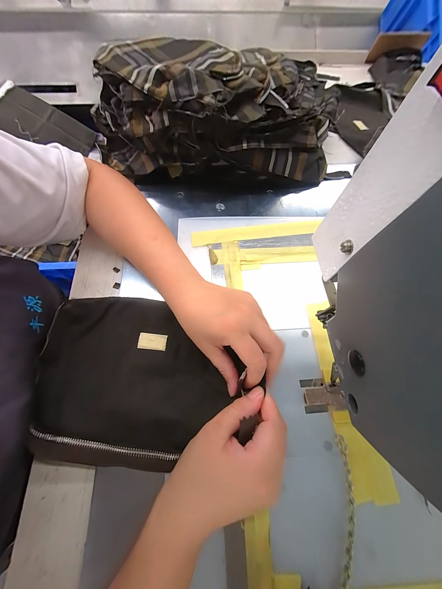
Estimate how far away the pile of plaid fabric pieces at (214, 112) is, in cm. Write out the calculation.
Edge pixels: (92, 107), (334, 121)
Physical size ≈ 38.0 cm
Size in pixels = √((334 − 92)² + (121 − 107)²) = 242 px
Focal length ≈ 210 px
Depth = focal length × physical size / size in pixels = 210 × 38.0 / 242 = 33.0 cm
